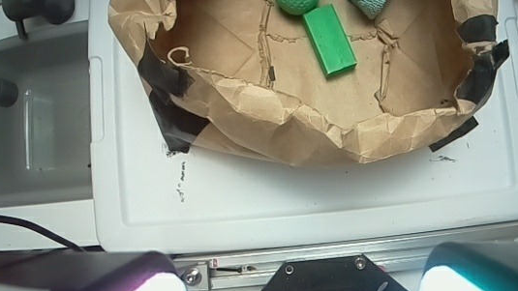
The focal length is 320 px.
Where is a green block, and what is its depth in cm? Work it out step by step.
Pixel: (330, 39)
Endpoints: (316, 7), (342, 72)
Apparent span = sqrt((342 - 316)^2 + (72 - 7)^2) = 70 px
Actual span ≈ 6.8 cm
Distance from the camera = focal length * actual span / apparent span = 320 * 6.8 / 70 = 31.1 cm
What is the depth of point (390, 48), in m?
0.312
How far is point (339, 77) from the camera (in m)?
0.310
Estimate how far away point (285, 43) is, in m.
0.313
